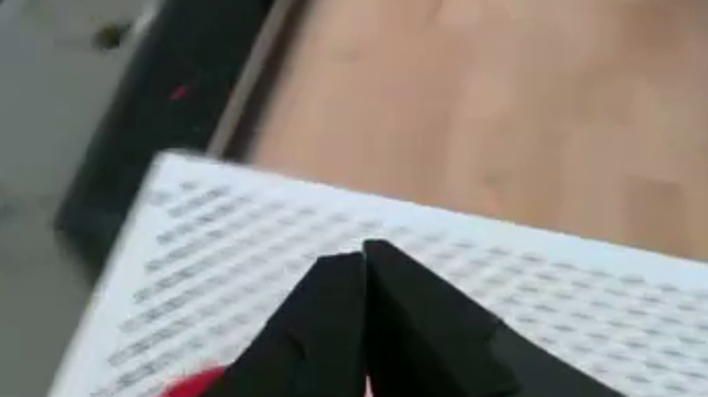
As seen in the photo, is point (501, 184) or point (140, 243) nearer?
point (140, 243)

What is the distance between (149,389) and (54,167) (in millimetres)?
1418

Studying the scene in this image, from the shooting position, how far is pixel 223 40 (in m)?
0.979

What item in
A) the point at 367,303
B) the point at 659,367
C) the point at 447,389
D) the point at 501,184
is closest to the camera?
the point at 447,389

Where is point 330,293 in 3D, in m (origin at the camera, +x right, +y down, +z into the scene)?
(-0.003, 0.012, 0.085)

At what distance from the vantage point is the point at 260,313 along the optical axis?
306 millimetres

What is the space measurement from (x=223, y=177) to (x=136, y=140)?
1.898 ft

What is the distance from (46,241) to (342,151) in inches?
43.80

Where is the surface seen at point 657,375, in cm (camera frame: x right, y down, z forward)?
(13.2, 7.7, 31.1)

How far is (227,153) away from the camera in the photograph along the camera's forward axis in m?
0.540

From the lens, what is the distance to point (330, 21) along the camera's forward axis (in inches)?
25.20

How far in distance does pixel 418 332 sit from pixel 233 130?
1.612ft

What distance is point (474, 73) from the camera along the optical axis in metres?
0.614

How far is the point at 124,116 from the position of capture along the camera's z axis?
893 mm

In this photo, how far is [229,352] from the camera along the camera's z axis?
0.294 meters

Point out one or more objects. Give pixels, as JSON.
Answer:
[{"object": "red bowl", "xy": [186, 393]}]

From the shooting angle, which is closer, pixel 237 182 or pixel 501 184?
pixel 237 182

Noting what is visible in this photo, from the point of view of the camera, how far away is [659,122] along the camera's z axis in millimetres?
596
